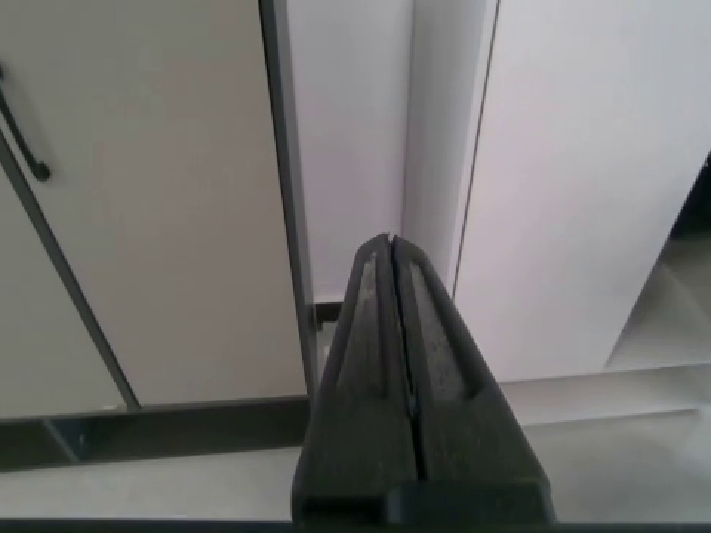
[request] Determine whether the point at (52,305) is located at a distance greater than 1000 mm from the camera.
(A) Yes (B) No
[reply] (B)
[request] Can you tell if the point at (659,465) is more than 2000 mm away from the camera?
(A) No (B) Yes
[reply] (A)
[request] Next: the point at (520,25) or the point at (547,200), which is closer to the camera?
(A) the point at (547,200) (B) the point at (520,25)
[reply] (B)
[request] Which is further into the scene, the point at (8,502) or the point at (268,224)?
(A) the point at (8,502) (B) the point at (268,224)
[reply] (A)
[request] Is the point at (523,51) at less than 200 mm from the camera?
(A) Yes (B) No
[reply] (B)
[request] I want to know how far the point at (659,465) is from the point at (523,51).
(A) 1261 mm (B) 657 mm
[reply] (B)
